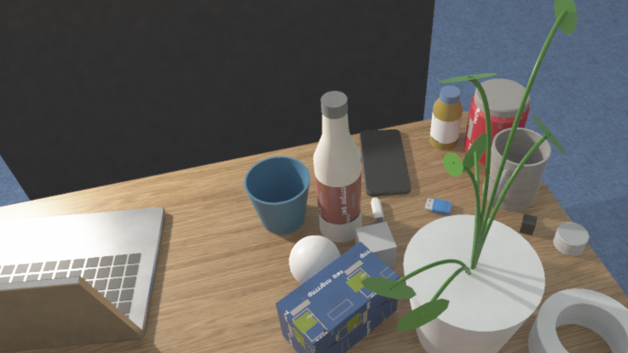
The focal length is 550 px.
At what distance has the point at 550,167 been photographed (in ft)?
6.28

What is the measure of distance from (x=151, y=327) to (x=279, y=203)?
0.22 metres

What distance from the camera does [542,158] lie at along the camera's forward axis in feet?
2.52

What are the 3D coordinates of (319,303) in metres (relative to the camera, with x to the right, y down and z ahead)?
(0.006, 0.142, 0.620)

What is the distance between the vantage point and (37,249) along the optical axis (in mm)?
785

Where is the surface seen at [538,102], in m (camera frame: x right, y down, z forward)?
(0.891, -0.295, 2.161)

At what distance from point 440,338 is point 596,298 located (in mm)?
204

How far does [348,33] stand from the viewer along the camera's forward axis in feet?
3.69

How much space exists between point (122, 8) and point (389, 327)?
0.72 meters

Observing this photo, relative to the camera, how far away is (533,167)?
2.371 ft

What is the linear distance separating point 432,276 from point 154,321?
360 millimetres

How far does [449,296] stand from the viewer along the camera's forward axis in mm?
555

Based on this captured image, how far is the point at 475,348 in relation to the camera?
57.0cm

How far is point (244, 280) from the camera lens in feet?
2.43

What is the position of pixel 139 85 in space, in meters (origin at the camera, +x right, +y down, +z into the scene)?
(-0.346, -0.181, 1.102)

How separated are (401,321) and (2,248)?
0.60 metres

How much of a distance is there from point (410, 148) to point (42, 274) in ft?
1.86

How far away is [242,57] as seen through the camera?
1.11 m
